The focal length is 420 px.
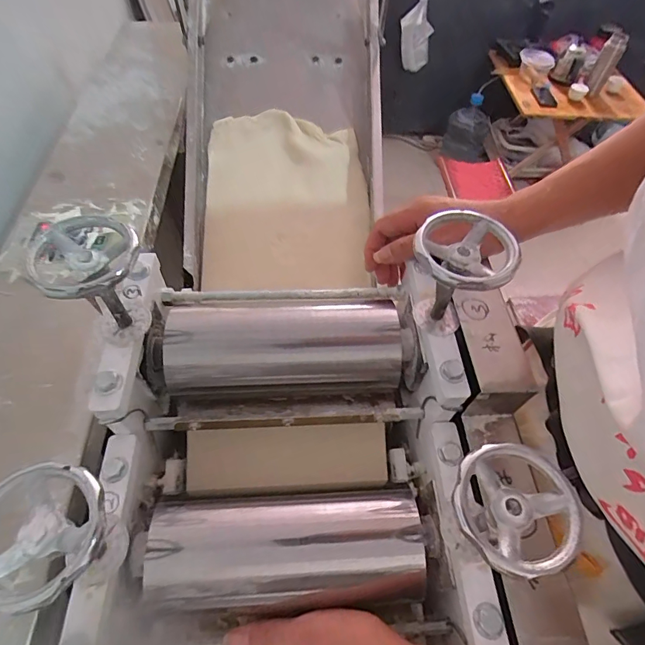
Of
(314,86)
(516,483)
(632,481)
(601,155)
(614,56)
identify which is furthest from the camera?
(614,56)

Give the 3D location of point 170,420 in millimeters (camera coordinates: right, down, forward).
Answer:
(-146, 94, 406)

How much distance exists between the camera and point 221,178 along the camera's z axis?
2.106 feet

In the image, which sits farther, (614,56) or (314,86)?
(614,56)

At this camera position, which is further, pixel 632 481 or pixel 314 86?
pixel 314 86

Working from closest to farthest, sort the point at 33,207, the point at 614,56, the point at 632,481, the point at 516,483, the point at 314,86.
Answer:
the point at 632,481 → the point at 516,483 → the point at 33,207 → the point at 314,86 → the point at 614,56

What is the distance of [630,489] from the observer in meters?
0.30

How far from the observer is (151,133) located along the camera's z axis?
24.61 inches

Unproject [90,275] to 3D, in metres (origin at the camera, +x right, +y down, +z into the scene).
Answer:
(-0.168, -0.034, 0.306)

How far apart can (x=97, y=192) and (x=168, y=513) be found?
429mm

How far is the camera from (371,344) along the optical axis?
41.9 cm

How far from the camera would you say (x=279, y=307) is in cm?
43.4

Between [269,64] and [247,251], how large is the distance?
1.356ft

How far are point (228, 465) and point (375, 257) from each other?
0.907 feet

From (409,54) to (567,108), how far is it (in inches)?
34.82

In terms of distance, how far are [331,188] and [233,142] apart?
175 millimetres

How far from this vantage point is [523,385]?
0.35 m

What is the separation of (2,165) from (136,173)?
28.24 inches

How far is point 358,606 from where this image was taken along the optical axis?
34.5cm

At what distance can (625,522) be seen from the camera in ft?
0.99

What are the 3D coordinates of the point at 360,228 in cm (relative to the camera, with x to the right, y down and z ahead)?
(5.5, -13.6, 61.4)

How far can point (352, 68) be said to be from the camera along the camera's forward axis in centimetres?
79.8
